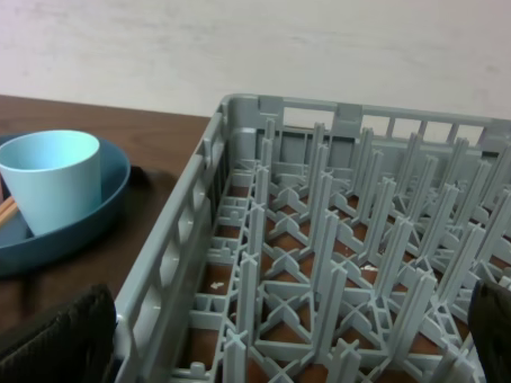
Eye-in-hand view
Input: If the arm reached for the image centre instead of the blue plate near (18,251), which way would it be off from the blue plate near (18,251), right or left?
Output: Right
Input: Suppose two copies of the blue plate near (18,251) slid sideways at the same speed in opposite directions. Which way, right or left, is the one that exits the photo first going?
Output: Left
